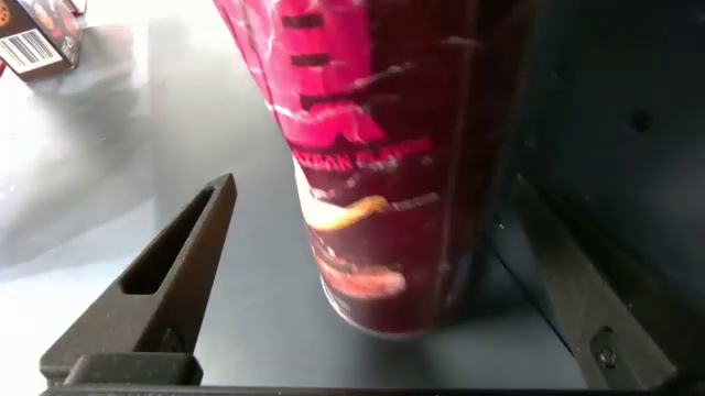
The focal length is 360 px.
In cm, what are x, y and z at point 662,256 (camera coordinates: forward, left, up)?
(8.9, -7.9, -1.5)

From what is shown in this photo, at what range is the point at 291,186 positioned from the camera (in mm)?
212

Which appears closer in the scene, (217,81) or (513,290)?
(513,290)

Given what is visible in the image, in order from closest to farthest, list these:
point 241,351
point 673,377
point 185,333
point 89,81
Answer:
1. point 673,377
2. point 185,333
3. point 241,351
4. point 89,81

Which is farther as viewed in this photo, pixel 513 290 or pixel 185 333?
pixel 513 290

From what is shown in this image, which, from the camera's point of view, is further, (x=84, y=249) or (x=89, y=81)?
(x=89, y=81)

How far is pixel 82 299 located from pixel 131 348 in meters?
0.150

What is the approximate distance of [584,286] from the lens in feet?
0.276

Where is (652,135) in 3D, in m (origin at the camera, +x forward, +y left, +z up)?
(0.082, -0.070, 0.014)

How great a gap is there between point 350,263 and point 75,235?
186 mm

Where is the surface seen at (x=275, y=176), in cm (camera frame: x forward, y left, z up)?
(21.8, 4.4, 1.2)

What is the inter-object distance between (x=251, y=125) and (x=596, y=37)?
207 mm

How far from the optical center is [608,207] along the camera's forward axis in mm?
98

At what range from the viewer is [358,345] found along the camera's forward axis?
154 millimetres

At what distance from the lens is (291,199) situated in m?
0.206

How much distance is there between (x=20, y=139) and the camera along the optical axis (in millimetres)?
268

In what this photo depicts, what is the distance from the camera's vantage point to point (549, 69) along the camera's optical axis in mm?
100

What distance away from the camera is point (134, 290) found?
80 millimetres

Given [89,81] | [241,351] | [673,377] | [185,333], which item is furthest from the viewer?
[89,81]

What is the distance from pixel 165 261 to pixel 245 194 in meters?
0.126

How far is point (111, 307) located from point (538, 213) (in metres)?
0.111

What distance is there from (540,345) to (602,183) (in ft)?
0.268

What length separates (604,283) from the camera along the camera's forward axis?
0.255 ft
